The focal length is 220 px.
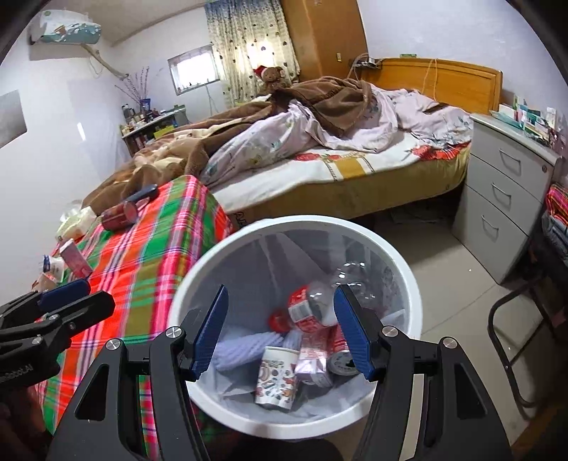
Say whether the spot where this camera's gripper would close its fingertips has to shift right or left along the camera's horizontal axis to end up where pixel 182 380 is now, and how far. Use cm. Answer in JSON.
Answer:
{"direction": "left", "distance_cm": 3.3}

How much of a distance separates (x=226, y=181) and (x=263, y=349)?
0.559 meters

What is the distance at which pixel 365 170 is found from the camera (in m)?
0.613

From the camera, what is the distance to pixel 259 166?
2.309 ft

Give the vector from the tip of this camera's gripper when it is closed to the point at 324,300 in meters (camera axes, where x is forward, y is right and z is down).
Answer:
(0.101, 0.049, 0.035)

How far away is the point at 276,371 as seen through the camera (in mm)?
229

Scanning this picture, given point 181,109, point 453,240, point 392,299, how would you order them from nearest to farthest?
point 392,299, point 453,240, point 181,109

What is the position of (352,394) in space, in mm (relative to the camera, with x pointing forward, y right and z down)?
(150, 66, 142)

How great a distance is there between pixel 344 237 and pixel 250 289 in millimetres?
138

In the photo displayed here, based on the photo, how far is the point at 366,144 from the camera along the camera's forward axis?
2.292 feet

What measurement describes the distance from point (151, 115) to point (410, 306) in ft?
8.803

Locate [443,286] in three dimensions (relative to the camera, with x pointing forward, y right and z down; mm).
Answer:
(634, 618, 189)

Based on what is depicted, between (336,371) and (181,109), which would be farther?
(181,109)

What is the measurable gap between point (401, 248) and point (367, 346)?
35.05 inches

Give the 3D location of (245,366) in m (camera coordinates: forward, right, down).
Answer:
(0.236, -0.041, 0.162)

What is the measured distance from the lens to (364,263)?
0.238 meters

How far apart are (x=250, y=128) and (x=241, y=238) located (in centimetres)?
55.0

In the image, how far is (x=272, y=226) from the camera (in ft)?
0.895

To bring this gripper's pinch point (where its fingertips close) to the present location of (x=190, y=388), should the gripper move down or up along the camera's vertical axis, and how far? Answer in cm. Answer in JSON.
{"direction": "down", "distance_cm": 8.4}

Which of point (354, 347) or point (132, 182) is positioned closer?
point (354, 347)

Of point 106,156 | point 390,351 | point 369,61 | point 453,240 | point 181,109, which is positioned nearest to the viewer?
point 390,351

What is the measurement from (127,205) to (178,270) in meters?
0.238

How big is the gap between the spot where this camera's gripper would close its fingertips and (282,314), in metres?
0.187

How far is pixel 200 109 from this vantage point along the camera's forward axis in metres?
2.195

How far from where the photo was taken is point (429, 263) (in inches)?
28.64

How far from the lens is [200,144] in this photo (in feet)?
2.051

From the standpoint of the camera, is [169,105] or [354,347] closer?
[354,347]
